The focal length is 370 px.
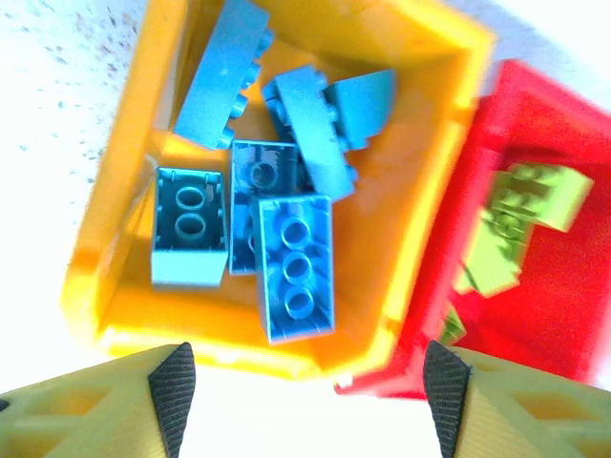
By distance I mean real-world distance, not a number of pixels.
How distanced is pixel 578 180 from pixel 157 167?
22.0 cm

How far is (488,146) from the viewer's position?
0.152 m

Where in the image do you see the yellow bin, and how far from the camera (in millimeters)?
[401,259], 152 millimeters

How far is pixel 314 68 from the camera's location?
197mm

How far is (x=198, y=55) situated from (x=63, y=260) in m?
0.118

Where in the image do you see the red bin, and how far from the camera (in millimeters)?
(563, 315), 214 millimeters

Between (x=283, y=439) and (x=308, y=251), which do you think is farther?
(x=283, y=439)

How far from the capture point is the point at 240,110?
0.165 meters

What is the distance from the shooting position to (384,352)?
6.13 inches

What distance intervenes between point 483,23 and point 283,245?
19.4cm

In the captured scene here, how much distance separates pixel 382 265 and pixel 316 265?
1.19 inches

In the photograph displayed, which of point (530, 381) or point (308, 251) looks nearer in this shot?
point (530, 381)

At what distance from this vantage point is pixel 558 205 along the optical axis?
0.658 ft

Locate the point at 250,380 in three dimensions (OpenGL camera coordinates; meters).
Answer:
(-0.033, -0.090, -0.220)

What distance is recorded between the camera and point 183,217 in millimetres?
167

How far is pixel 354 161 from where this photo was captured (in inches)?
8.15

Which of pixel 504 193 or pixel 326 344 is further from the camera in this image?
pixel 504 193

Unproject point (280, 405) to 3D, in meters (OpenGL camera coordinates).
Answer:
(-0.016, -0.110, -0.229)

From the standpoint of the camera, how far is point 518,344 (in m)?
0.235
